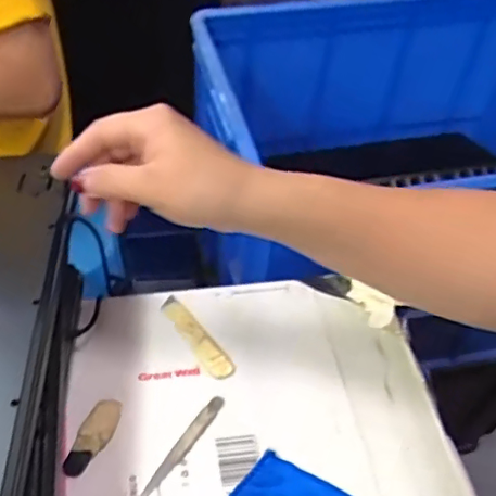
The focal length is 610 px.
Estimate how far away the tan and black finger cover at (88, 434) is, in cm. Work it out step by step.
Opposite edges: (114, 400), (68, 477)
Physical size ≈ 7.1 cm
Size in pixels = √((114 − 68)² + (477 − 400)²) = 90 px
Distance = focal length × physical size / size in pixels = 610 × 7.1 / 90 = 48.1 cm
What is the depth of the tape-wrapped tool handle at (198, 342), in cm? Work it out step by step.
Opposite edges: (163, 303), (228, 378)
Physical size ≈ 8.9 cm
Size in pixels = √((228 − 163)² + (378 − 303)²) = 99 px
Distance = focal length × physical size / size in pixels = 610 × 8.9 / 99 = 54.8 cm
